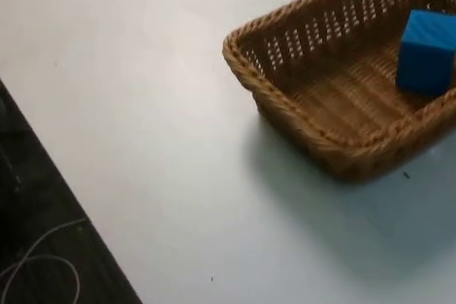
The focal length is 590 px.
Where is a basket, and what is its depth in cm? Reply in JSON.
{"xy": [315, 60], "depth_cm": 60.5}
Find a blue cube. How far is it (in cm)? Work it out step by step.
Position in the image: (432, 36)
Opposite edges: (418, 92), (436, 12)
Span in the image = √((436 − 418)² + (92 − 12)²) = 82 px
True span ≈ 7.5 cm
Depth = focal length × true span ÷ span in the image = 590 × 7.5 ÷ 82 = 54.0 cm
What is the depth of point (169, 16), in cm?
67.7
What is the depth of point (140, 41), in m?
0.650
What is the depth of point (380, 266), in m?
0.464
